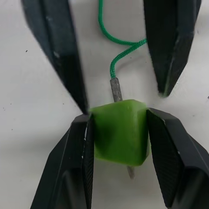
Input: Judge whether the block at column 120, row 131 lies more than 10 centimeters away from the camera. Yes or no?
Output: no
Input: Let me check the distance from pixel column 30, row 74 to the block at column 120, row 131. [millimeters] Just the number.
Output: 68
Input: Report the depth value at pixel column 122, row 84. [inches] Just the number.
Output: 4.1
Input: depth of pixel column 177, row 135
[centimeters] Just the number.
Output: 6.5
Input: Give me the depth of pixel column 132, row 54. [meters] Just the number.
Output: 0.107
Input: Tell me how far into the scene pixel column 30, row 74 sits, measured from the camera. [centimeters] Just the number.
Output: 10.6
